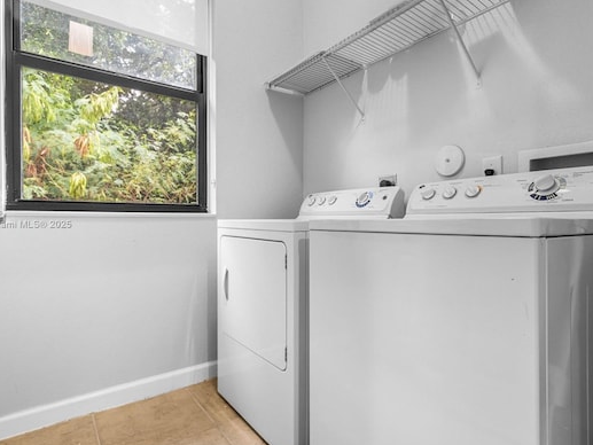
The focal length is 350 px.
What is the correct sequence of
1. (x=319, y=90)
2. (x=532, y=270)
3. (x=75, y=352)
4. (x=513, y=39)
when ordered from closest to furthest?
1. (x=532, y=270)
2. (x=513, y=39)
3. (x=75, y=352)
4. (x=319, y=90)

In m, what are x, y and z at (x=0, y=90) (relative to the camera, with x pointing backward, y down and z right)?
(-1.47, -0.57, -1.27)

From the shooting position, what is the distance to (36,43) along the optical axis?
1.66 meters

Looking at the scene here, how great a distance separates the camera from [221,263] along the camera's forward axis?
6.02 feet

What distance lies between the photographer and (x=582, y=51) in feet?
4.12

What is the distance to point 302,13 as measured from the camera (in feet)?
8.32

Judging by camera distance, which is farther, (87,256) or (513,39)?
(87,256)

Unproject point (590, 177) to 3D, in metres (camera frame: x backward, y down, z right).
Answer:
(-1.12, -0.14, 0.94)

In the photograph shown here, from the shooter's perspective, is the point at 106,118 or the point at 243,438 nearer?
the point at 243,438

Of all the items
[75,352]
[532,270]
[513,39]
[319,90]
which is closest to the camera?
[532,270]

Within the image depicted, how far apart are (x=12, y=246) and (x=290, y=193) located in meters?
1.59

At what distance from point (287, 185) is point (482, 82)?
1.32 m

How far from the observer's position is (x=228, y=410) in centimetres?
175

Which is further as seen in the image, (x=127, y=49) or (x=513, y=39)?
(x=127, y=49)

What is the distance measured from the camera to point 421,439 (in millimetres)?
899

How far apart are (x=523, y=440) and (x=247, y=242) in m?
1.20

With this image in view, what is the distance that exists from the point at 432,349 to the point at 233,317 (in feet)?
3.65

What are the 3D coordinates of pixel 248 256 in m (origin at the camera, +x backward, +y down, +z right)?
(-1.61, 0.16, -0.23)

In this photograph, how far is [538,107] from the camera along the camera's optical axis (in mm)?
1365

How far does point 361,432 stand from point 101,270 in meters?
1.44

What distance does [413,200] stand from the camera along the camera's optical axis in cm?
160

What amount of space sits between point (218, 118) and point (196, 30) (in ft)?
1.73

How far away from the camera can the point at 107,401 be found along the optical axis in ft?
5.75
